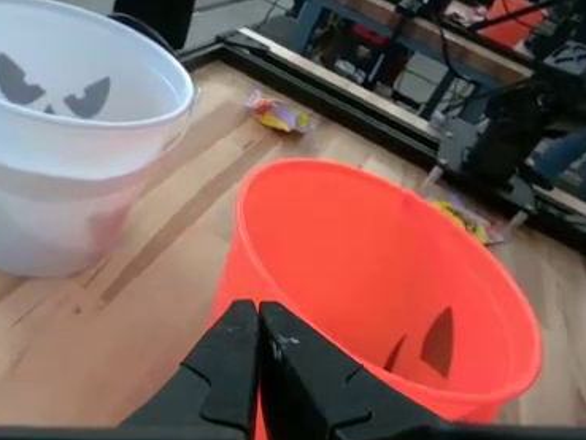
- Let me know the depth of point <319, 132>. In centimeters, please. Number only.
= 62.1
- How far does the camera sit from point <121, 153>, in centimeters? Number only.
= 23.7
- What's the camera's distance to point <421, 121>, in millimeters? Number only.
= 780
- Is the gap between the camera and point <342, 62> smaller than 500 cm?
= Yes
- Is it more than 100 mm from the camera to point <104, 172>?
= Yes
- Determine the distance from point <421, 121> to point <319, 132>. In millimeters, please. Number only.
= 223
